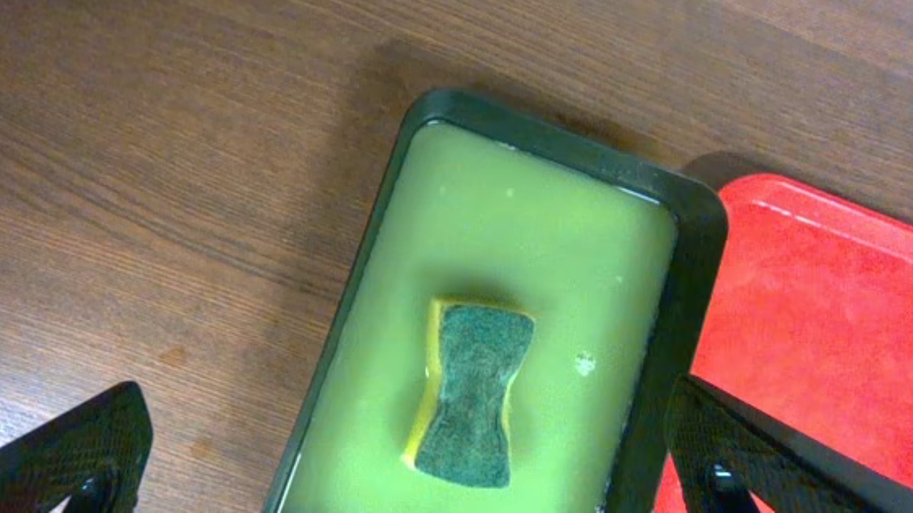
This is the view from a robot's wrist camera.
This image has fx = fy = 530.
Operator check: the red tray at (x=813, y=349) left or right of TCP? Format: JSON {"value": "right"}
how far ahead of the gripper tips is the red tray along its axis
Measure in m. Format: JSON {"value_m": 0.188}
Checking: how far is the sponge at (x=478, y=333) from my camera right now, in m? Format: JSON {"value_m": 0.280}
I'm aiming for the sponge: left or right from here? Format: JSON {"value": "right"}
